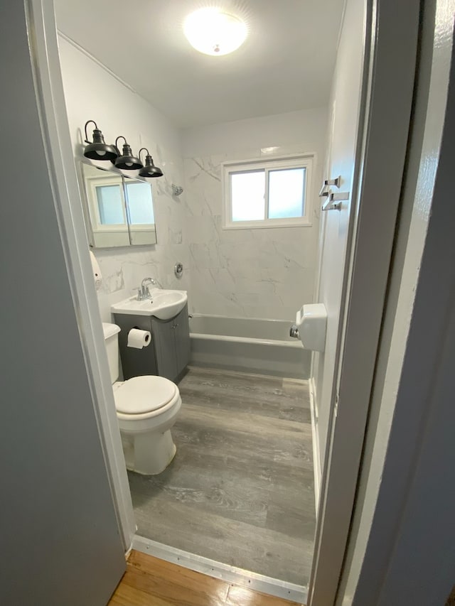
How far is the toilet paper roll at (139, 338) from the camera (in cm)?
179.3
